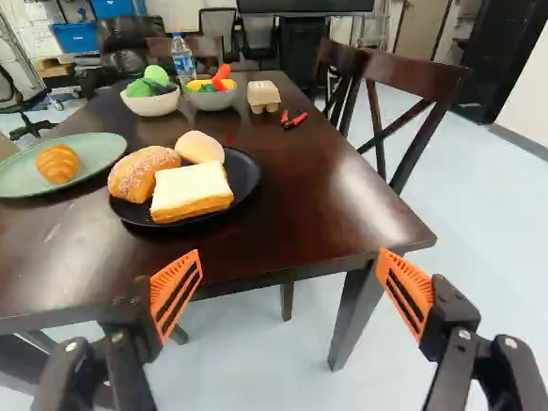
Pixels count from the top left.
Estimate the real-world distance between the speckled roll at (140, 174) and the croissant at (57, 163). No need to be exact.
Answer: 21 cm
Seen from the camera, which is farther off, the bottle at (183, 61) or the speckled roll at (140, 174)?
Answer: The bottle
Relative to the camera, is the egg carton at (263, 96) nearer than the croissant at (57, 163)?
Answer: No
